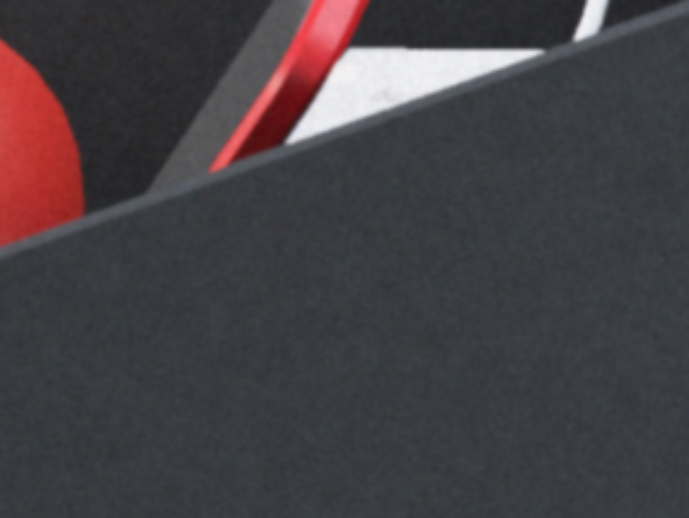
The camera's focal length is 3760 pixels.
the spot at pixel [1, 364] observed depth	62cm
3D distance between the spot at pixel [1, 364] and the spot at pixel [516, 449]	9cm
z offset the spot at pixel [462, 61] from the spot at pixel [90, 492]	14cm
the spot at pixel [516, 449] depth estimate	61cm
